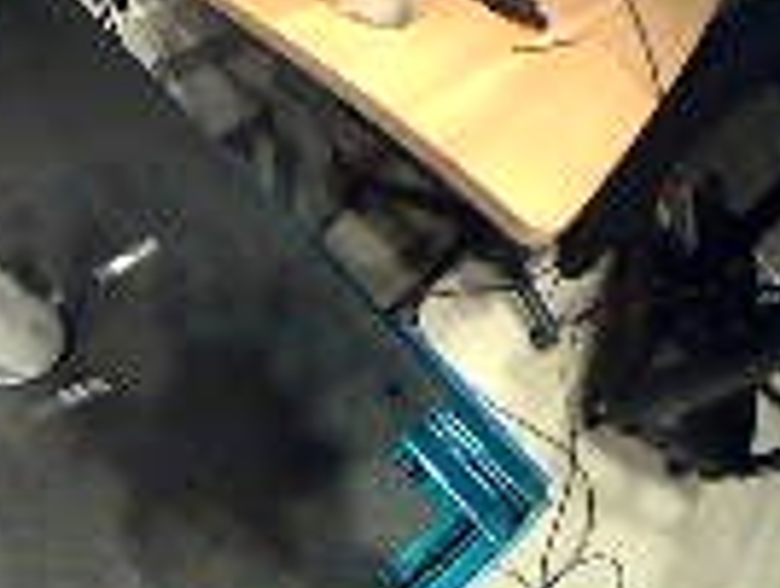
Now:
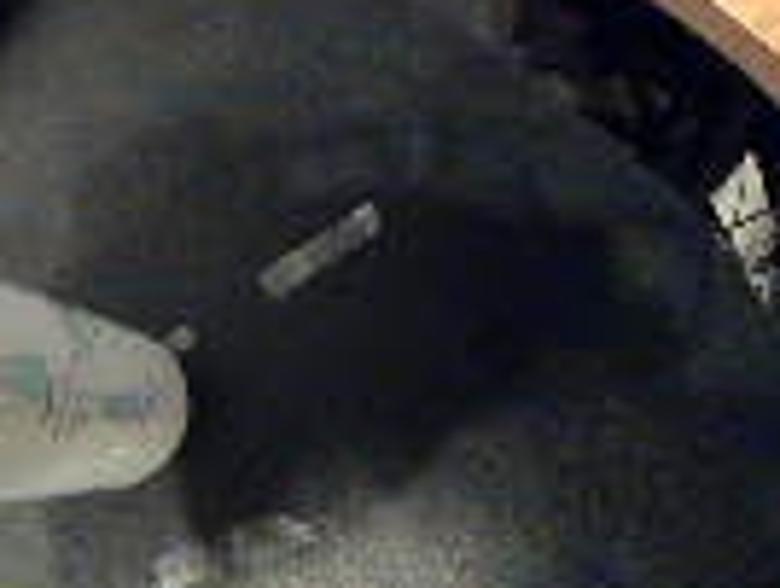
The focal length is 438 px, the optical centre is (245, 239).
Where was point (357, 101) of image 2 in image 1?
[156, 188]
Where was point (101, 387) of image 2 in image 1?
[17, 297]
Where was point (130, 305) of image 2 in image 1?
[26, 284]
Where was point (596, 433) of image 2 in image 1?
[242, 349]
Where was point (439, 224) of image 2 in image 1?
[181, 251]
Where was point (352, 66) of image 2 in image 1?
[158, 168]
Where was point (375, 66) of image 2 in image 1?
[170, 169]
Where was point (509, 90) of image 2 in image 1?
[235, 187]
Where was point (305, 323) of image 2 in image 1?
[111, 293]
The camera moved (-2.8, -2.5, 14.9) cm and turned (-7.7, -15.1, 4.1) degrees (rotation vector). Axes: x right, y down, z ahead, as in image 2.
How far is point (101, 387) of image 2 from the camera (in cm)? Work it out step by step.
In image 1: (17, 297)
Lens distortion: too large to triangulate
Depth by eye ≈ 8.6 cm
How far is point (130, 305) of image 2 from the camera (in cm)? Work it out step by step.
In image 1: (26, 284)
Lens distortion: too large to triangulate
Depth by eye ≈ 15.1 cm
